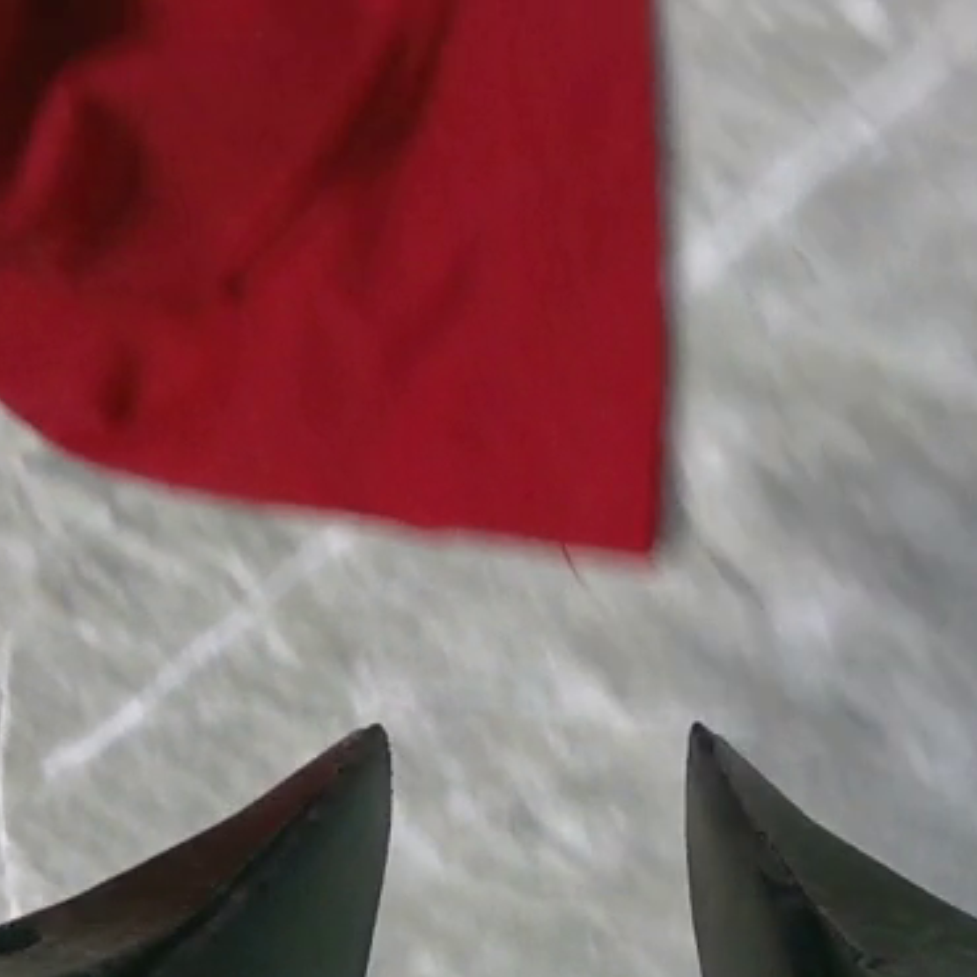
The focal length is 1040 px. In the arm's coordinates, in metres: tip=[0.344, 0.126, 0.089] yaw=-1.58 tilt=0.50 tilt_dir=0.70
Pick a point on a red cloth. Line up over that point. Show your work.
Red cloth: pixel (270, 249)
Where the gripper would land: (673, 547)
Error right in the picture ≈ -0.083 m
Error up in the picture ≈ 0.055 m
Picture right, in the arm's axes = (cos(yaw), sin(yaw)) = (cos(-1.58), sin(-1.58)) = (-0.009, -1.000)
Picture up, in the arm's axes = (-sin(yaw), cos(yaw)) = (1.000, -0.009)
Move = error right * picture right + error up * picture up = -0.083 * (-0.009, -1.000) + 0.055 * (1.000, -0.009) = (0.056, 0.083) m
Goal = tip + move = (0.344, 0.126) + (0.056, 0.083) = (0.400, 0.209) m
Length of the move = sqrt(0.056^2 + 0.083^2) = 0.100 m
Already lined up (within 0.02 m)? 0.100 >= 0.02, so no
